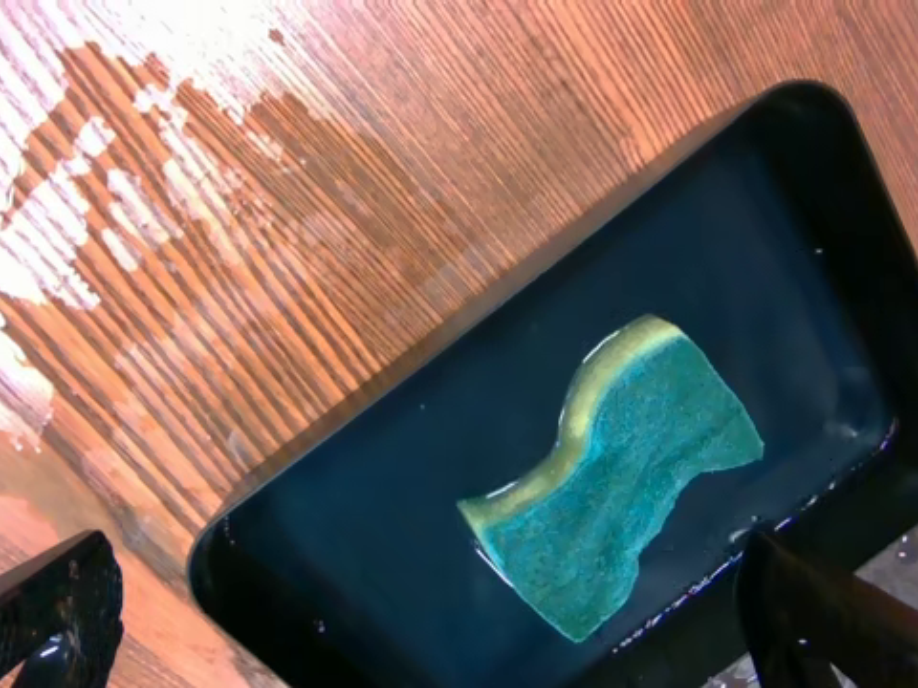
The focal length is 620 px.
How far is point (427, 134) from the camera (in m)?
0.219
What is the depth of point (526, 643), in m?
0.274
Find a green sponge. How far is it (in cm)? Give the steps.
Position in the image: (655, 423)
Edge pixels: (510, 582), (710, 366)
Span in pixels = √((710 − 510)² + (582 − 366)²) = 294 px
True span ≈ 10.8 cm
Distance from the camera = focal length × true span / span in pixels = 620 × 10.8 / 294 = 22.8 cm
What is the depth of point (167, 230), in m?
0.212
